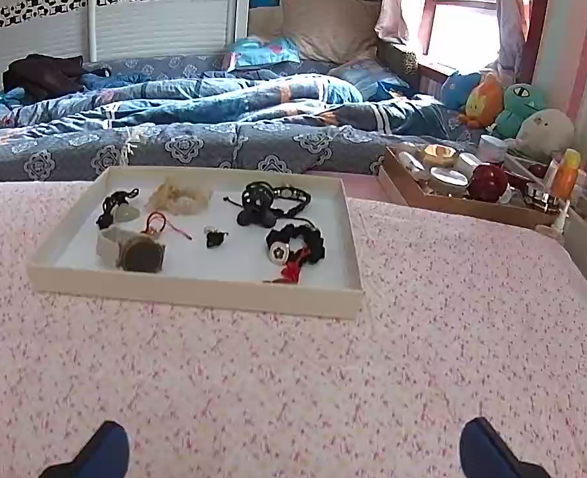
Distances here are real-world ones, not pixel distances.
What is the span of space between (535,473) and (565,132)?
114.1 cm

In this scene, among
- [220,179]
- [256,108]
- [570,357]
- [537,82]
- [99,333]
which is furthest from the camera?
[256,108]

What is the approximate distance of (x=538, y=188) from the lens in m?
0.689

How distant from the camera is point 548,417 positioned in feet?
0.919

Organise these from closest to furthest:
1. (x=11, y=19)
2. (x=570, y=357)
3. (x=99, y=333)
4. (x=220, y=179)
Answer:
(x=99, y=333)
(x=570, y=357)
(x=220, y=179)
(x=11, y=19)

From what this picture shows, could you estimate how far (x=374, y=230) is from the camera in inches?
19.81

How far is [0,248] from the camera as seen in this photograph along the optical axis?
410 millimetres

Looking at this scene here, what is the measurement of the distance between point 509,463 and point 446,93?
162.7 cm

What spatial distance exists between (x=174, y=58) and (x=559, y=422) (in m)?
2.619

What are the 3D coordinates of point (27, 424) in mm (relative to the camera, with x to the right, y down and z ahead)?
(-201, 130, 231)

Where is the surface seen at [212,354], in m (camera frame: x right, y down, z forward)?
(-0.066, 0.092, 0.314)

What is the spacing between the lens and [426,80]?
186.7 centimetres

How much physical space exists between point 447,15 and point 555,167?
1.689 meters

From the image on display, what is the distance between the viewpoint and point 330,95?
1493 millimetres

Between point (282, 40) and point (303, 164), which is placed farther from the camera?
point (282, 40)

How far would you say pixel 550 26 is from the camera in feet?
3.170

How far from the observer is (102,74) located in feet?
7.085

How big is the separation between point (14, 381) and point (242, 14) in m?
2.651

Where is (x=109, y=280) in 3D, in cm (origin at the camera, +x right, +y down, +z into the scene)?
(-16.8, 3.4, 34.4)

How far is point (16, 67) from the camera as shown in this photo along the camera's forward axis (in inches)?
73.65

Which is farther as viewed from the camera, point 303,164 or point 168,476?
point 303,164

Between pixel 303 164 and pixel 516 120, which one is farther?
pixel 516 120

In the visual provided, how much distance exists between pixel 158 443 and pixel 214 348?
0.098 meters
